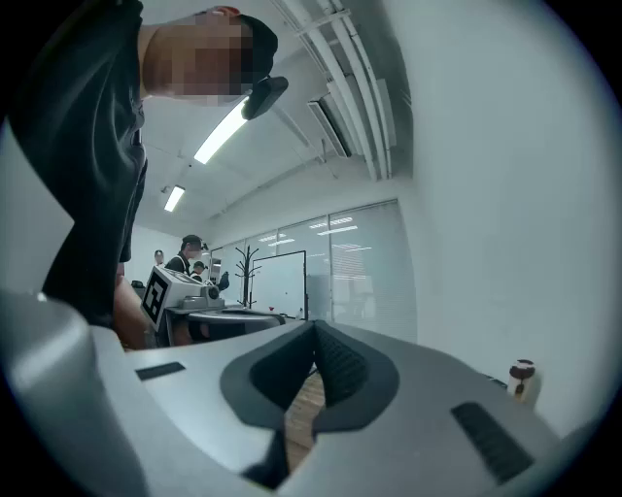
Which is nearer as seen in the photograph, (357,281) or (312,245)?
(357,281)

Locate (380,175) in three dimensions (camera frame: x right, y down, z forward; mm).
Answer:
(1051, -1145, 2052)

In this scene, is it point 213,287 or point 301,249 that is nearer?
point 213,287

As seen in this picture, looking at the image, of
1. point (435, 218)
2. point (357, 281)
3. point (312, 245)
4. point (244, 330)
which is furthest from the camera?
point (312, 245)

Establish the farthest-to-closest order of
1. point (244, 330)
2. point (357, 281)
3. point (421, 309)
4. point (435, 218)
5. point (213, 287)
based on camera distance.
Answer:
point (357, 281) > point (421, 309) > point (435, 218) > point (213, 287) > point (244, 330)

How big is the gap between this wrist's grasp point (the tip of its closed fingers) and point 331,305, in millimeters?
2055

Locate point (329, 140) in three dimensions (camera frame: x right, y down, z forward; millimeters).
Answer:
(214, -1415, 1664)

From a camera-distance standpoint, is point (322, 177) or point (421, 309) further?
point (322, 177)

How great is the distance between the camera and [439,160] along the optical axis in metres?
0.83

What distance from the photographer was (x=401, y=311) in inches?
61.06

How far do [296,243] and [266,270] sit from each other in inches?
27.71

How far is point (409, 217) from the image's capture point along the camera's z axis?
173.5 cm

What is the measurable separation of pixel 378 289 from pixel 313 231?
1.36 metres

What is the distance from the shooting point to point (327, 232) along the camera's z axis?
7.601 feet

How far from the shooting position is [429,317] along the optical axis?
135.8 centimetres

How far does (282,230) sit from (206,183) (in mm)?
2284

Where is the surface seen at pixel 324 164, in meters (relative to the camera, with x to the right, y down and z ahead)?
(0.202, -1.614, 2.605)

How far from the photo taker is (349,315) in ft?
6.06

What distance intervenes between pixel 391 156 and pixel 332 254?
6.219 ft

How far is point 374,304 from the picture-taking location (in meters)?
1.73

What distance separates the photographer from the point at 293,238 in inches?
103.17

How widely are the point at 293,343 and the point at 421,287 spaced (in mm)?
1968

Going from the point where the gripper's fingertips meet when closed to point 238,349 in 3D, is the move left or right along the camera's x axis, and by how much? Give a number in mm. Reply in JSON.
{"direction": "left", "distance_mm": 29}

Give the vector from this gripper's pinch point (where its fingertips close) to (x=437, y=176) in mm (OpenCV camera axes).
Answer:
(1064, -665, 845)

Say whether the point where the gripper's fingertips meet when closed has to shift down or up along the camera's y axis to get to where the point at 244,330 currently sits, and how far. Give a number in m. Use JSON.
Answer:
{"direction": "down", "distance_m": 0.030}

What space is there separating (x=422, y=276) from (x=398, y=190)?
123.1cm

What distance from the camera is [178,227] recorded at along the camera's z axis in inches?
148.85
